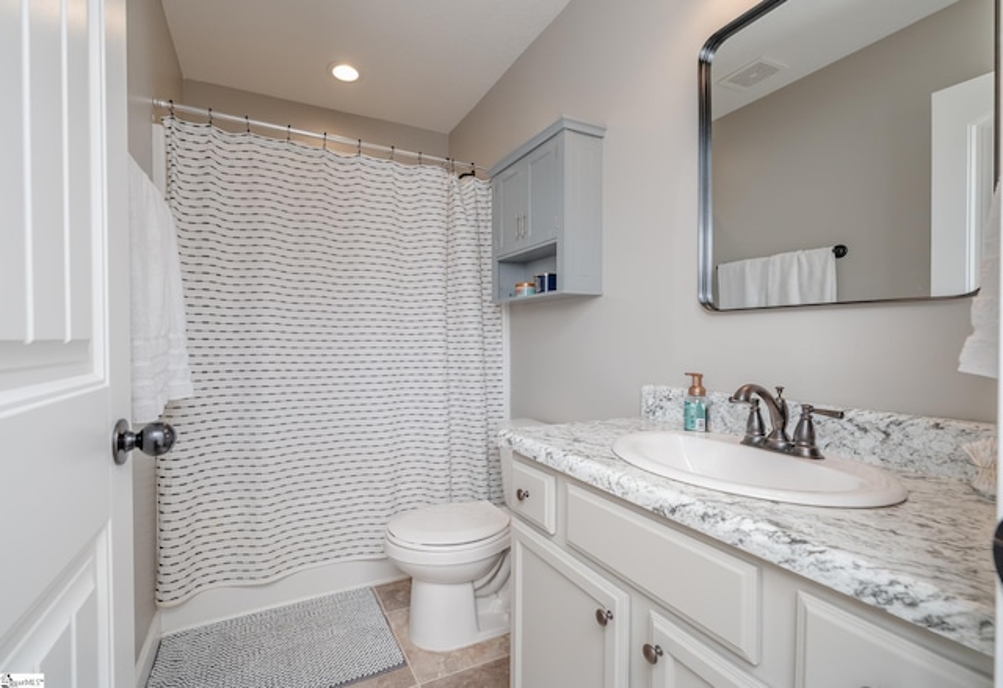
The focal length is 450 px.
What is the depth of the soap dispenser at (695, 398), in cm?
123.3
